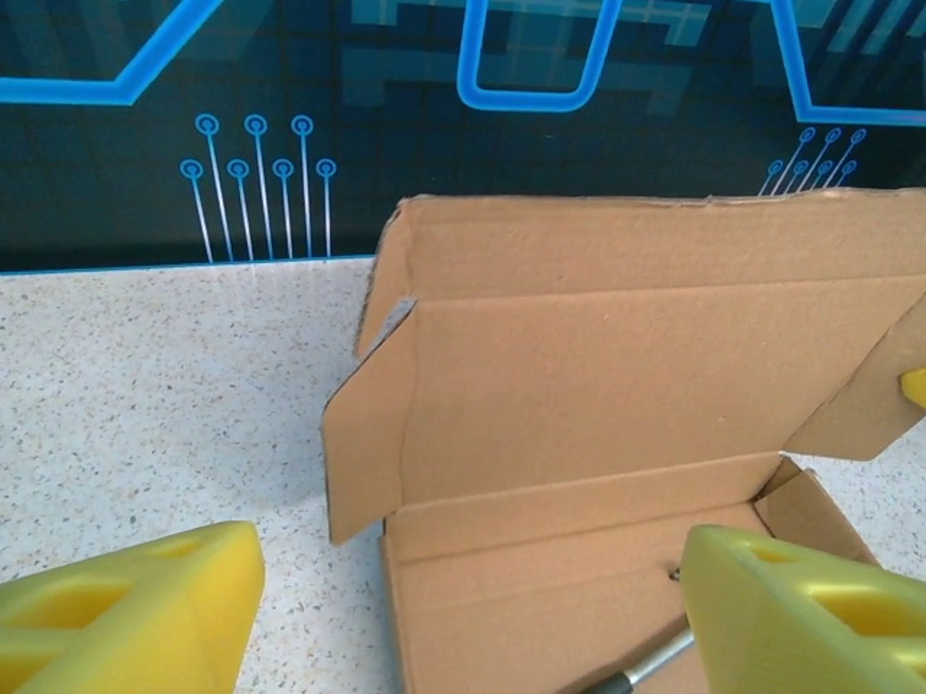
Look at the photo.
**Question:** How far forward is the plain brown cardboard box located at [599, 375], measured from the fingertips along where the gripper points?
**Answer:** 0.160 m

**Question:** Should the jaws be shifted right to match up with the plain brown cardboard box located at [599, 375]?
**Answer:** yes

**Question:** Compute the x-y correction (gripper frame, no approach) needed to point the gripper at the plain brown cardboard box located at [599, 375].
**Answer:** right: 0.059 m and down: 0.058 m

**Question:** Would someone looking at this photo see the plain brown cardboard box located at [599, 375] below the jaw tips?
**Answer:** no

